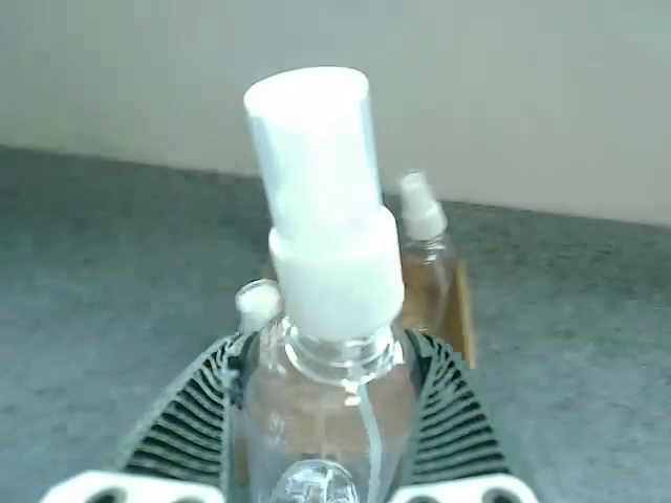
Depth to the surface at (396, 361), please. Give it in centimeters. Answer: It's 10.5 cm away.
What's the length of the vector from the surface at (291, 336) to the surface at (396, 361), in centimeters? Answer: Roughly 2.4 cm in a straight line.
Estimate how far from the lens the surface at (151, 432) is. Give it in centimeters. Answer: Around 8.4 cm.
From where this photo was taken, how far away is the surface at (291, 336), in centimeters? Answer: Around 10.3 cm.
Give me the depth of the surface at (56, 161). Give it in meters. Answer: Roughly 0.535 m from the viewpoint.
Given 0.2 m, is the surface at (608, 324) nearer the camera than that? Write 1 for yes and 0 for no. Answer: 0
